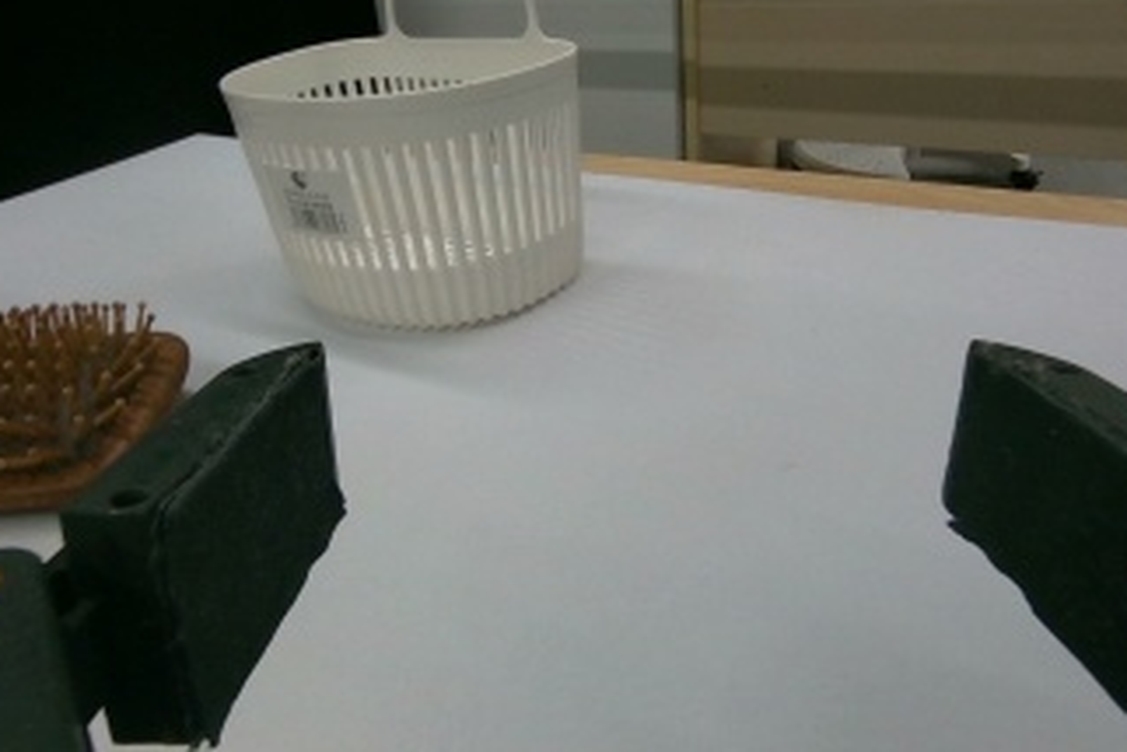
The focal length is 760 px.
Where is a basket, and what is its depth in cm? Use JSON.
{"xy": [404, 131], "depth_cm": 27.2}
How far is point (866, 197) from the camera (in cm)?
46.1
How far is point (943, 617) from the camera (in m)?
0.179
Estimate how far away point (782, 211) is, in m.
0.404
